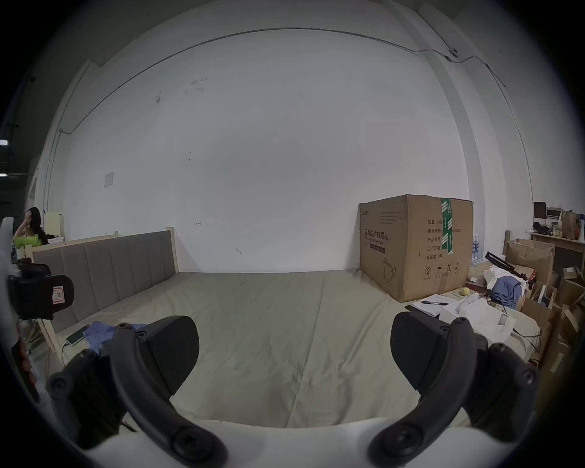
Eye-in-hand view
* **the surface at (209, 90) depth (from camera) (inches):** 45
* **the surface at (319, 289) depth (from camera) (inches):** 36
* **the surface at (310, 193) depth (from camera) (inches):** 49
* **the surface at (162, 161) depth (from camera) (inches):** 48
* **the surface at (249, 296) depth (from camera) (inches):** 33
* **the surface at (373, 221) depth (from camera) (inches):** 40
